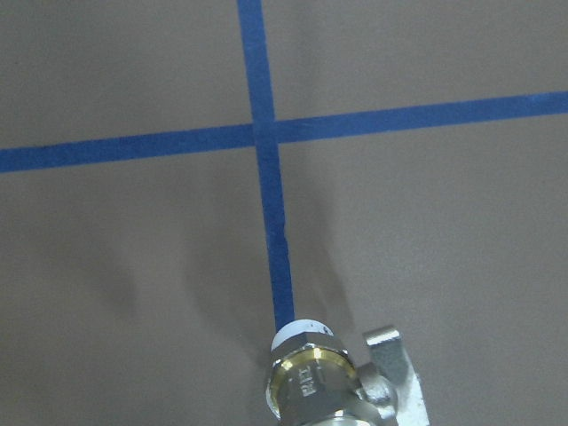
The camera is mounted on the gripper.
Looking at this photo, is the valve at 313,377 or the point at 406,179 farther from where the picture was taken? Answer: the point at 406,179
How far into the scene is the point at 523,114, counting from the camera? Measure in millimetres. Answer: around 190 millimetres
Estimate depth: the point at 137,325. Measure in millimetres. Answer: around 200 millimetres
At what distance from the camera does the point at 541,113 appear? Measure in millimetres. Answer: around 191 millimetres
